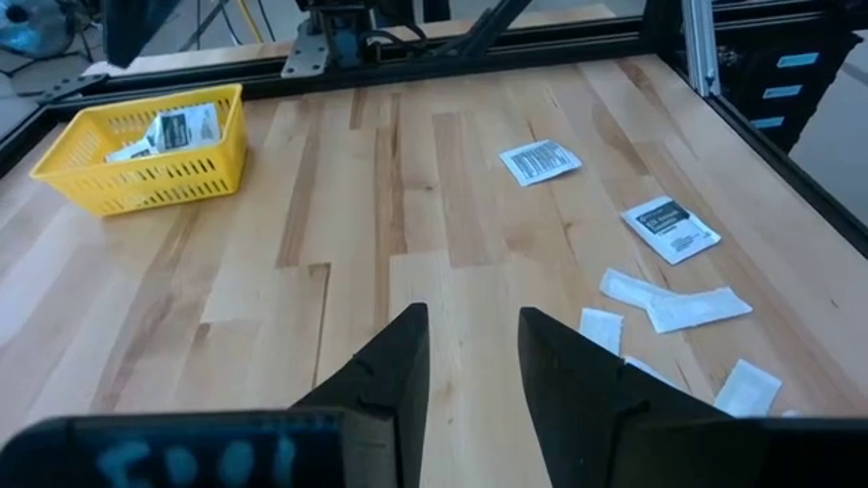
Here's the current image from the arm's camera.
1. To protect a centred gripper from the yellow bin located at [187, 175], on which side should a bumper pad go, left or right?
left
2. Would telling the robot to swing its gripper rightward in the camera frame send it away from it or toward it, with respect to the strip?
toward it
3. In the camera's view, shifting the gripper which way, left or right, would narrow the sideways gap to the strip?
right
